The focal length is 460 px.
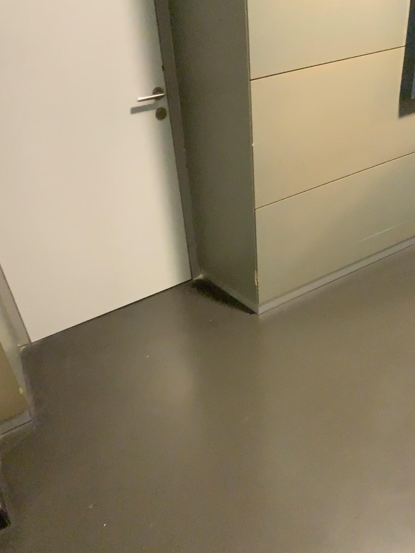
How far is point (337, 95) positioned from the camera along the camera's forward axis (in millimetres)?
1922

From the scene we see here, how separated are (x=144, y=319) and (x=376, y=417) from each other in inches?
45.8

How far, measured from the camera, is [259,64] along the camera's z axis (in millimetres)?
1676

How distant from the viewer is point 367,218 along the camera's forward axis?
2365 millimetres

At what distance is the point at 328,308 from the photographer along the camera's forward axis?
2.27 metres

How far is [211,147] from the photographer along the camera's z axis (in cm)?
199

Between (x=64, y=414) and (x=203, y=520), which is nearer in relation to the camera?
(x=203, y=520)

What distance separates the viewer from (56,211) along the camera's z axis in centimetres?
203

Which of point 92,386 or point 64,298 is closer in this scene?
point 92,386

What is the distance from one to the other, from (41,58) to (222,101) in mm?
701

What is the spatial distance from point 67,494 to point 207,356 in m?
0.79

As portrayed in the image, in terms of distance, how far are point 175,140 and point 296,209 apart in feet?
2.15

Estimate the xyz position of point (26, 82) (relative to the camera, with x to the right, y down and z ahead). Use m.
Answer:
(-0.68, -0.71, 1.74)

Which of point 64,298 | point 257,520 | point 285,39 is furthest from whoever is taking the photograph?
point 64,298

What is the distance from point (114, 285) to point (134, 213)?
388 mm

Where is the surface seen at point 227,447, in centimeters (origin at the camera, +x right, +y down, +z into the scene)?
(7, 63, 165)

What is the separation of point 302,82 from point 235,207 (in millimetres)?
565

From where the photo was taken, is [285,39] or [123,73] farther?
[123,73]

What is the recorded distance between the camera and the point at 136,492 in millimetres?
1534

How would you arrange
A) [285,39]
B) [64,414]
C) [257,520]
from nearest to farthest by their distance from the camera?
[257,520], [285,39], [64,414]

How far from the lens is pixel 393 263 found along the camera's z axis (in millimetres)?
2514

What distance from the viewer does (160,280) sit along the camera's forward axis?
2.48 metres

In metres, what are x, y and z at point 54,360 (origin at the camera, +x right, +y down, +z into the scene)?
(-0.70, 0.42, 2.12)
